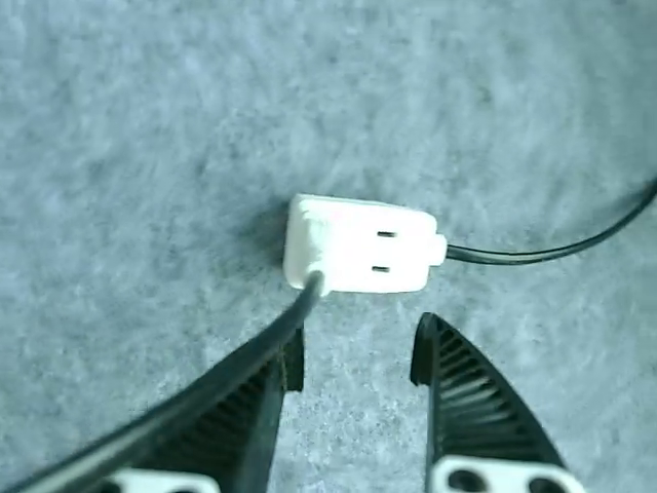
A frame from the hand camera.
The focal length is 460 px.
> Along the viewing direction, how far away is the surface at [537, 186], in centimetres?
The camera is 19.2 centimetres from the surface at [537, 186].
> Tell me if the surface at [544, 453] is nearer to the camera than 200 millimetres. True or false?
True.
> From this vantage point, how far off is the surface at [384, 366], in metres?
0.179 metres.
